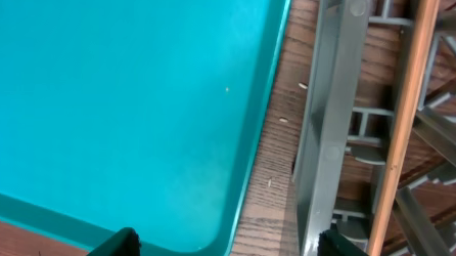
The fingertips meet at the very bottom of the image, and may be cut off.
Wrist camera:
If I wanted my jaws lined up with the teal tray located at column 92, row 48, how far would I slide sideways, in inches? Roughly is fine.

4 left

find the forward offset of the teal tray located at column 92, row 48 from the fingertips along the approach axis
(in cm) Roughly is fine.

17

